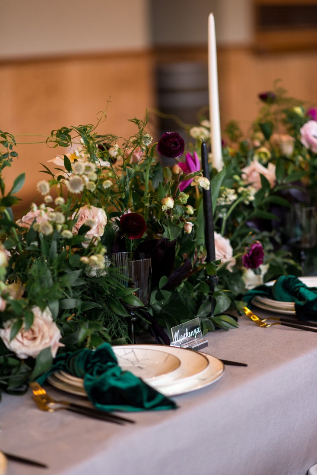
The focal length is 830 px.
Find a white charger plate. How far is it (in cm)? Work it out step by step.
Pixel: (170, 386)
Endpoints: (53, 385), (223, 368)
Apparent span = √((223 − 53)² + (385 − 368)²) = 171 px
Physical span ≈ 24.9 cm
Depth = focal length × physical span ÷ apparent span = 830 × 24.9 ÷ 171 = 120.9 cm
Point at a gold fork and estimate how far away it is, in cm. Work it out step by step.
Pixel: (70, 406)
Endpoints: (33, 395), (132, 422)
Apparent span = √((132 − 33)² + (422 − 395)²) = 103 px
Physical span ≈ 14.5 cm
Depth = focal length × physical span ÷ apparent span = 830 × 14.5 ÷ 103 = 116.8 cm
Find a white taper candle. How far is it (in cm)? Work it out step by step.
Pixel: (213, 96)
Endpoints: (211, 13), (218, 170)
Apparent span = √((218 − 211)² + (170 − 13)²) = 157 px
Physical span ≈ 30.8 cm
Depth = focal length × physical span ÷ apparent span = 830 × 30.8 ÷ 157 = 162.8 cm
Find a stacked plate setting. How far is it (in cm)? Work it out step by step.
Pixel: (156, 369)
Endpoints: (49, 376), (223, 366)
Apparent span = √((223 − 49)² + (376 − 366)²) = 174 px
Physical span ≈ 26.0 cm
Depth = focal length × physical span ÷ apparent span = 830 × 26.0 ÷ 174 = 124.0 cm
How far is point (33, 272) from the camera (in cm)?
123.2
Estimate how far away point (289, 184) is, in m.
1.956
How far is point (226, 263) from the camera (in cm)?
163.3
